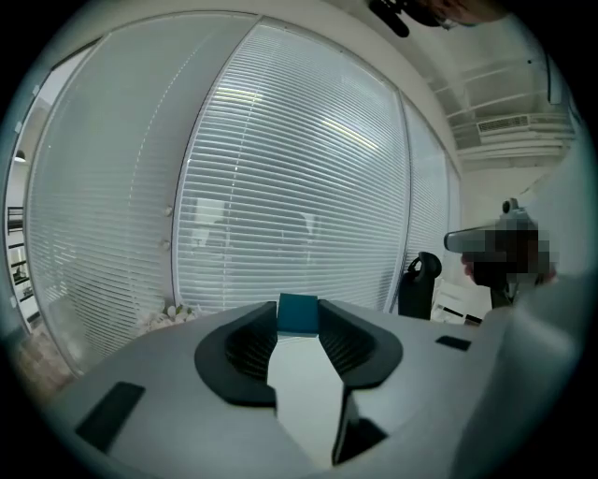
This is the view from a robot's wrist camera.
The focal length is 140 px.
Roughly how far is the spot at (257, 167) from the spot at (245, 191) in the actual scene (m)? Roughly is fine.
Somewhere around 0.08 metres.

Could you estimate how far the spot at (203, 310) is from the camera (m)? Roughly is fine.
Roughly 0.37 metres from the viewpoint.

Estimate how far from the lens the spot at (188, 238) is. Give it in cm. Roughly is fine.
I'd estimate 34 centimetres.

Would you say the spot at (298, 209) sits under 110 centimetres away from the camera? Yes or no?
Yes

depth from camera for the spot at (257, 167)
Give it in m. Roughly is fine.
I'd estimate 0.39 metres.

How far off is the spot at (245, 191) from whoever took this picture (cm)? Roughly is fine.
Roughly 39 centimetres.

